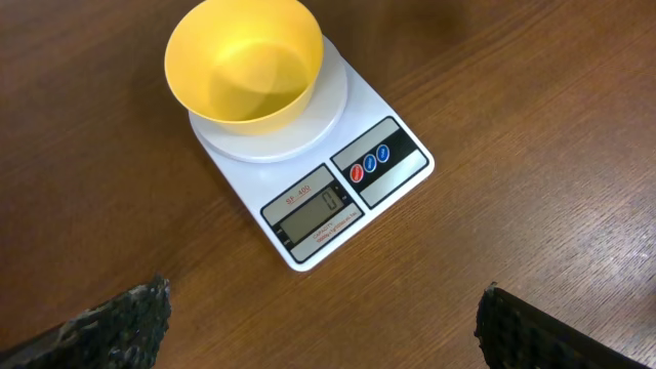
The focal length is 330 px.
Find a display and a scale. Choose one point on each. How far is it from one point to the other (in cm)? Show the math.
Display: pixel (324, 205), depth ≈ 27.6 cm
Scale: pixel (320, 174), depth ≈ 28.1 cm
Gap across the image ≈ 2.6 cm
Depth gap = 28.1 − 27.6 = 0.5 cm
Straight-line distance = √(gap across the image² + depth gap²) = √(2.6² + 0.5²) = 2.6 cm
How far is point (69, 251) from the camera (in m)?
0.291
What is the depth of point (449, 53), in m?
0.339
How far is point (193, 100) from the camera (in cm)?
25.9
